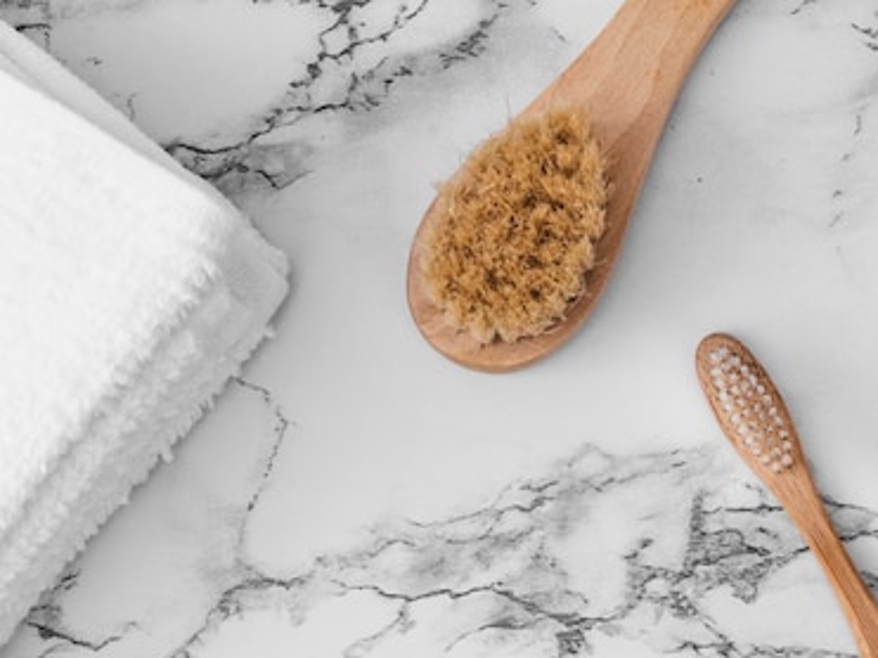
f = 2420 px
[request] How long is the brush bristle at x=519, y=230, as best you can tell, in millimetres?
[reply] 47 mm
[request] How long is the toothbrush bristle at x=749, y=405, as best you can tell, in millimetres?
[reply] 29 mm
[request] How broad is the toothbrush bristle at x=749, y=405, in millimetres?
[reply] 13 mm
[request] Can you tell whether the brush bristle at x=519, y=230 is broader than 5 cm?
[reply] No
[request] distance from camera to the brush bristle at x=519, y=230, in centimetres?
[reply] 45.6 cm
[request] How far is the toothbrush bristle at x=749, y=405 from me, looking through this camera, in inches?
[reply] 18.5 in
